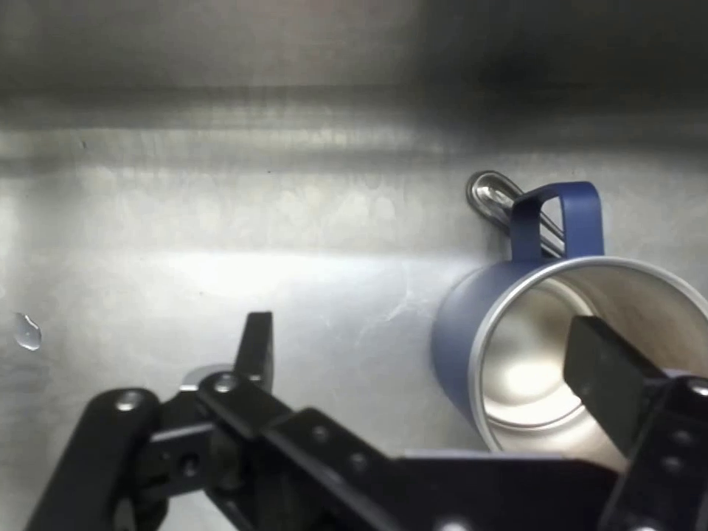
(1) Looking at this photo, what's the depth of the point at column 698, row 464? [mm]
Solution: 88mm
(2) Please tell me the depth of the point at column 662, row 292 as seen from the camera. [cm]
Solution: 20.0cm
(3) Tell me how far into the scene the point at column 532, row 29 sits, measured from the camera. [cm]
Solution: 20.3cm
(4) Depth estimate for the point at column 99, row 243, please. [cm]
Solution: 28.5cm
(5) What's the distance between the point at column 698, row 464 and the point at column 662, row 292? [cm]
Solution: 12.7cm
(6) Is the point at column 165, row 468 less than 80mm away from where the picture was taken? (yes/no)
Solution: No
